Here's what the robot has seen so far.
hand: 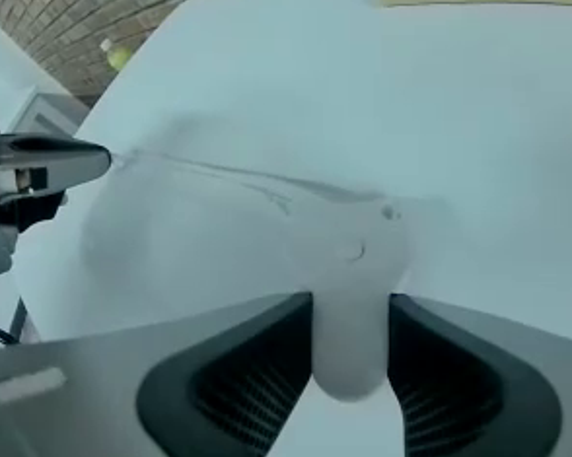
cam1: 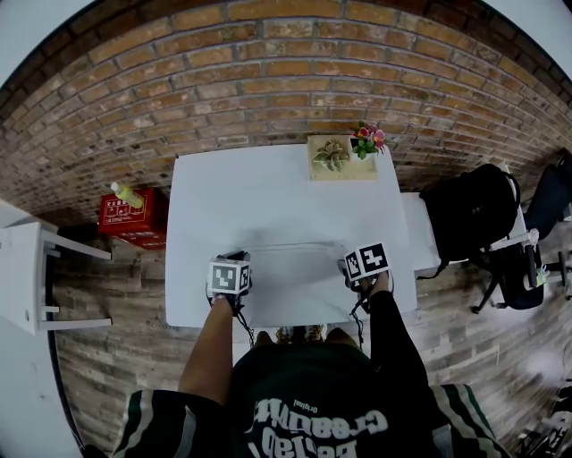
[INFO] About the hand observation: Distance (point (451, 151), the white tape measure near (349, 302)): 11 cm
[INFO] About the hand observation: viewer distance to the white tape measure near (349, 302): 12 cm
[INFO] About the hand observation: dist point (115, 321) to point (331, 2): 38 cm
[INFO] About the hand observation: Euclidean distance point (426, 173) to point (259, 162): 13 cm
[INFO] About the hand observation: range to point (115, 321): 24 cm
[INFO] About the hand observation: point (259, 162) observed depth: 23 cm
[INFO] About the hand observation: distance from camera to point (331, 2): 27 cm
